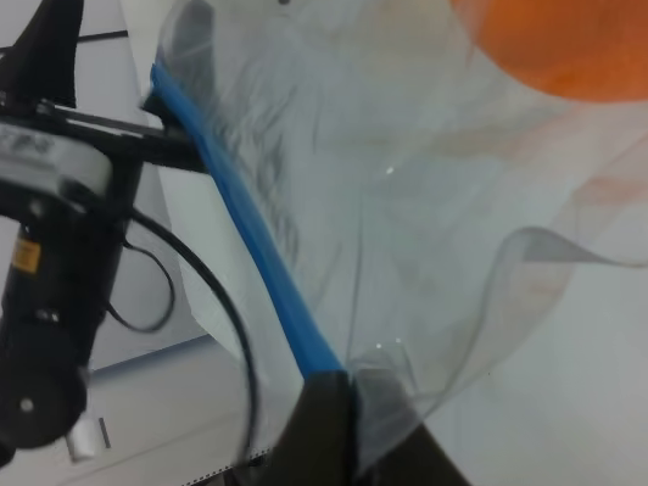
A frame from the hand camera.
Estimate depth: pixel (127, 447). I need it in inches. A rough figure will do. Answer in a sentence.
From the viewpoint of this photo, pixel (127, 447) is 58 inches away.
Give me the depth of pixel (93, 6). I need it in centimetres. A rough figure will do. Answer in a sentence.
The camera is separated from pixel (93, 6) by 80 centimetres.
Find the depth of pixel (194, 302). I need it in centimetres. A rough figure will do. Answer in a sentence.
The distance between the lens and pixel (194, 302) is 91 centimetres.
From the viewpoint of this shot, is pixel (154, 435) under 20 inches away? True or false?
False.
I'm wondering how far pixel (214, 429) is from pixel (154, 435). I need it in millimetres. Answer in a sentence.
In the real scene, pixel (154, 435) and pixel (214, 429) are separated by 128 millimetres, point to point.
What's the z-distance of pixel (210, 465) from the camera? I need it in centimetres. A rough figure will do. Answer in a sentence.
The estimated depth of pixel (210, 465) from the camera is 158 centimetres.
